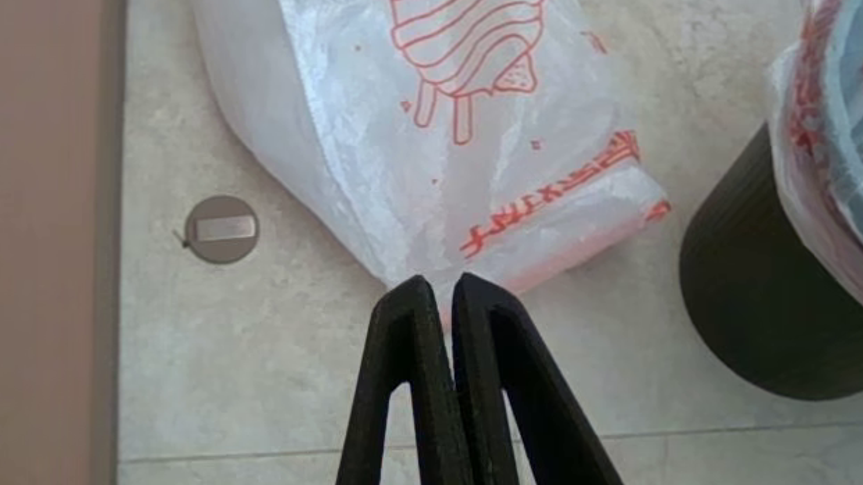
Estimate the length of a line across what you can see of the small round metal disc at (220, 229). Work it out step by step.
Actual size: about 5.8 cm
Opposite edges: (185, 229), (257, 229)
Size in pixels = 257 - 185 = 72 px
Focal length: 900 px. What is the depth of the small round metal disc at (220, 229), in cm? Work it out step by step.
Distance from the camera = focal length * actual size / size in pixels = 900 * 5.8 / 72 = 72.5 cm
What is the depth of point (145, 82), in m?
0.767
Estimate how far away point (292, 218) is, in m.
0.736
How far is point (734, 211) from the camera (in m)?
0.602
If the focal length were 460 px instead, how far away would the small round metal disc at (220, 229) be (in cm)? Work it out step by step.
Distance from the camera = focal length * actual size / size in pixels = 460 * 5.8 / 72 = 37.1 cm
